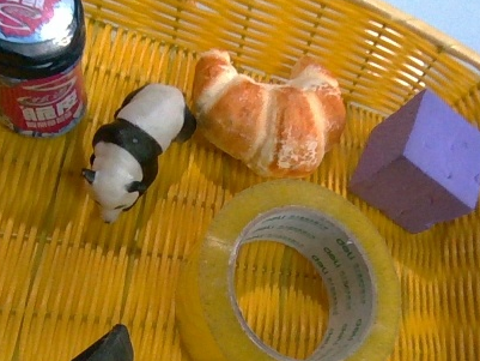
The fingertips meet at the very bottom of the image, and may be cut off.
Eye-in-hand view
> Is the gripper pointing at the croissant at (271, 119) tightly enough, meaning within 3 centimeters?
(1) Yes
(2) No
1
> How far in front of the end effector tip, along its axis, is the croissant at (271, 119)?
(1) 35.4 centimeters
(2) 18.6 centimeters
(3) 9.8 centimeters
2
